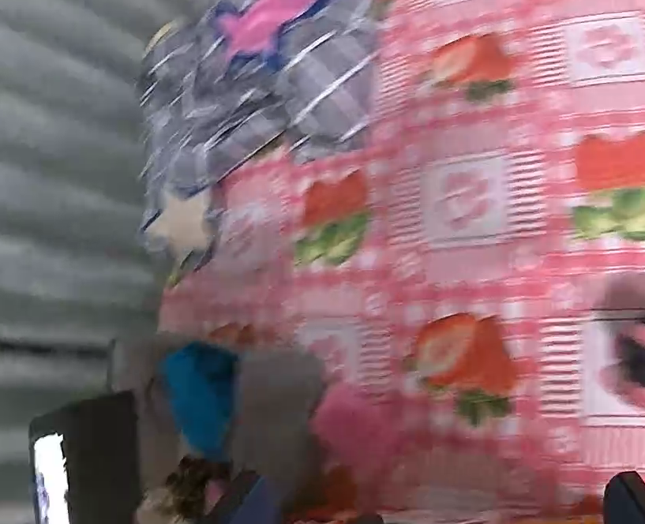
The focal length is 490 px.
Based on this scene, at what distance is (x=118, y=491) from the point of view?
13.3 centimetres

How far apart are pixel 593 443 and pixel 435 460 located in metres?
0.115

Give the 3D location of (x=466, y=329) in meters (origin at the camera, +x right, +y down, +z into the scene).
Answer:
(0.102, 0.047, 0.330)

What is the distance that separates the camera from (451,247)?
35.3 centimetres

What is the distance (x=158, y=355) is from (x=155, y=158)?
0.260 metres

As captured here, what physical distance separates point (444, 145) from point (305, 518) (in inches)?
12.57

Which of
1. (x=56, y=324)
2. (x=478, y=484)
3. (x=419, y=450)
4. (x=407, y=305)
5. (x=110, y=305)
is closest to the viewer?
(x=478, y=484)

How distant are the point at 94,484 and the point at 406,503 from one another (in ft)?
0.864

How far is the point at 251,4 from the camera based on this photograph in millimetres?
490

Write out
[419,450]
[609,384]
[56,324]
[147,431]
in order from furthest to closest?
[56,324]
[147,431]
[419,450]
[609,384]

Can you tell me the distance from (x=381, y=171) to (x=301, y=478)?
10.29 inches

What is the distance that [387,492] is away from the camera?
338 millimetres

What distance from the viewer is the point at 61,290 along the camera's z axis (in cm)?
84.3

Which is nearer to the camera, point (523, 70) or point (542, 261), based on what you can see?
point (542, 261)

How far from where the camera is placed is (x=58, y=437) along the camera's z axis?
14.0 cm

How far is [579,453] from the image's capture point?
260 mm

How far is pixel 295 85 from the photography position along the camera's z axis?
1.374ft

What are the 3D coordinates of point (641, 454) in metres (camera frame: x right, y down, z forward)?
(0.194, 0.116, 0.235)

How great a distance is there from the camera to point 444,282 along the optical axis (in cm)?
35.0

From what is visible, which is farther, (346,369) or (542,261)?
(346,369)

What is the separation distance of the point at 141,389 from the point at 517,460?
0.369m

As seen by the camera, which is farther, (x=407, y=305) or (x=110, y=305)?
(x=110, y=305)

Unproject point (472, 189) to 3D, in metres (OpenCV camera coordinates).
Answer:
(0.110, -0.056, 0.352)
